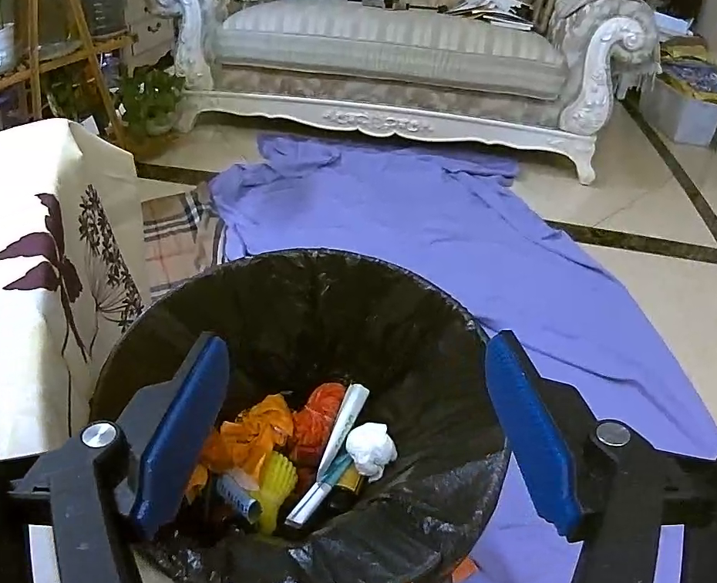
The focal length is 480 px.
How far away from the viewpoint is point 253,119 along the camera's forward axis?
1.818m

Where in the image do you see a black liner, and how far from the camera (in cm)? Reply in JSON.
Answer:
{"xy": [296, 308], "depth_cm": 40.2}

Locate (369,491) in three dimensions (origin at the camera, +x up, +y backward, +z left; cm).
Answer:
(-16.1, -35.9, -0.9)

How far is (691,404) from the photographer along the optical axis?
0.871 m

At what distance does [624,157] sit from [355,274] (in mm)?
1904

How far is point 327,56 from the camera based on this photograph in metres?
1.445

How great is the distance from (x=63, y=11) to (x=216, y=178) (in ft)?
2.530

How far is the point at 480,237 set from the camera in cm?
130.5

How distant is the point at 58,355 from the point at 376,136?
1614mm

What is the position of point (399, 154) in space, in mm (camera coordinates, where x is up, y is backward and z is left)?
(479, -1623, -146)

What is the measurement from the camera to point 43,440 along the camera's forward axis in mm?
174

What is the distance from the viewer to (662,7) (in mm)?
2278

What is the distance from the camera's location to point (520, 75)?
1.366 meters

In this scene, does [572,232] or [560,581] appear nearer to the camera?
[560,581]

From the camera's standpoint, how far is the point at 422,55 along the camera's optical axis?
1.390 metres

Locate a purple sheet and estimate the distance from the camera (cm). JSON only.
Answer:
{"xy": [434, 248], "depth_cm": 126.4}

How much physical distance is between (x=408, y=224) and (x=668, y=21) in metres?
2.220

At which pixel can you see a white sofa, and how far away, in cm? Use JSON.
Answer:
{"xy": [396, 31], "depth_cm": 138.7}

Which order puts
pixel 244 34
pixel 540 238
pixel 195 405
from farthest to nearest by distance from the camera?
pixel 244 34
pixel 540 238
pixel 195 405

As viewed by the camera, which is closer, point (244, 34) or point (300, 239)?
point (300, 239)

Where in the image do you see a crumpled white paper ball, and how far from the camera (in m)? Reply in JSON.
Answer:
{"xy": [371, 449], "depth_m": 0.372}
